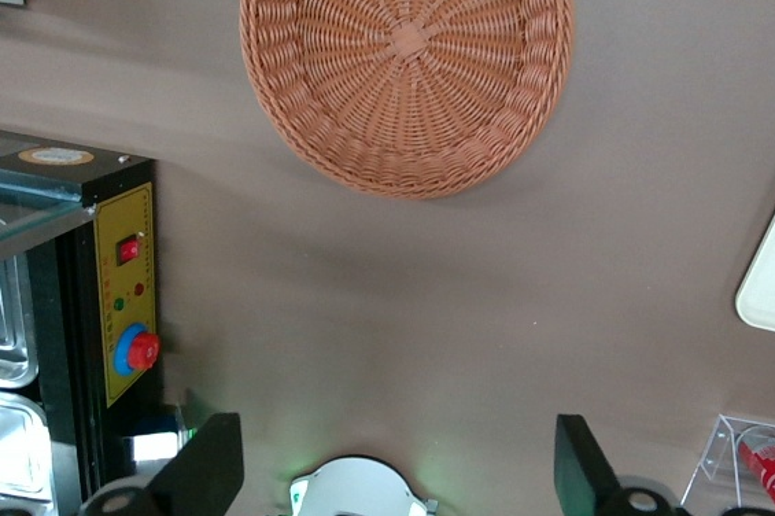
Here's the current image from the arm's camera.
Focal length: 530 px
The forward distance from the fingertips along the gripper's axis to the basket located at 406,37 is 381 mm.
Viewed through the wrist-mounted camera, the basket located at 406,37 is displaced vertically from the gripper's boresight by 196 mm up.
